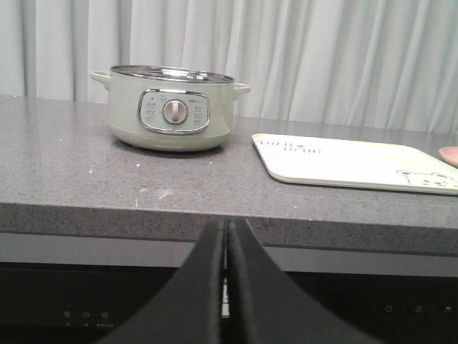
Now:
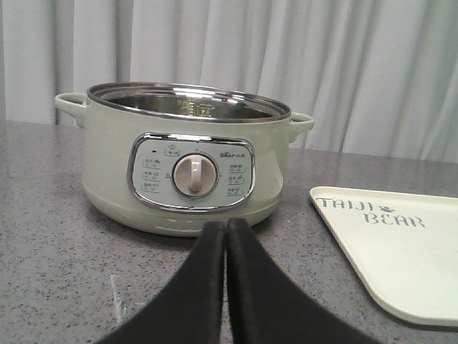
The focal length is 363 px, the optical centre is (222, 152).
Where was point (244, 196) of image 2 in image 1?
[203, 125]
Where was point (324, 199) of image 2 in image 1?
[262, 141]
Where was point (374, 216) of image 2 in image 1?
[290, 148]
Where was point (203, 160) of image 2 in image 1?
[179, 103]
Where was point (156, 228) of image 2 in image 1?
[154, 144]
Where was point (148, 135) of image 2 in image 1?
[148, 90]
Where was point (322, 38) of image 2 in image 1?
[270, 36]
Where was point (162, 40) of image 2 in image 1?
[153, 38]
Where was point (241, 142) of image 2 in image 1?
[201, 94]
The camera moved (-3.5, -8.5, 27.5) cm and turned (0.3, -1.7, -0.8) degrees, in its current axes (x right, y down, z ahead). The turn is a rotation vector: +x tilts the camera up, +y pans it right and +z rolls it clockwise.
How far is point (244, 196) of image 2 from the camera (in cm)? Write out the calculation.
Same point in image 1: (203, 125)
Lens distortion: small
With the camera's turn undone = (203, 125) rotated by (-0.3, 1.7, 0.8) degrees = (214, 127)
Disparity in y = 127 - 196 = -69 px
Pixels from centre = 127 - 152 = -25 px
Depth = (focal length * move down - pixels from centre * move ahead) / disparity = (363 * (-8.5) - (-25) * 27.5) / (-69) = (-3085.5 - (-687.5)) / (-69) = -2398 / (-69) = 34.8 cm
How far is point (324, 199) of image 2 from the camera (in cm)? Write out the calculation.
Same point in image 1: (262, 141)
Lens distortion: small
With the camera's turn undone = (262, 141) rotated by (-0.3, 1.7, 0.8) degrees = (273, 144)
Disparity in y = 144 - 199 = -55 px
Pixels from centre = 144 - 152 = -8 px
Depth = (focal length * move down - pixels from centre * move ahead) / disparity = (363 * (-8.5) - (-8) * 27.5) / (-55) = (-3085.5 - (-220)) / (-55) = -2865.5 / (-55) = 52.1 cm
